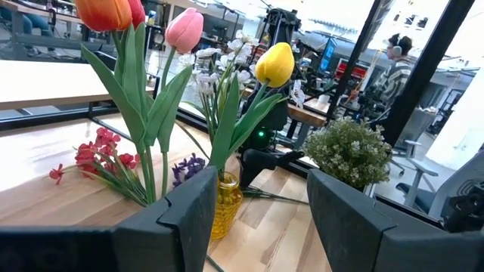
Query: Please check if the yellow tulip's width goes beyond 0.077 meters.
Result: no
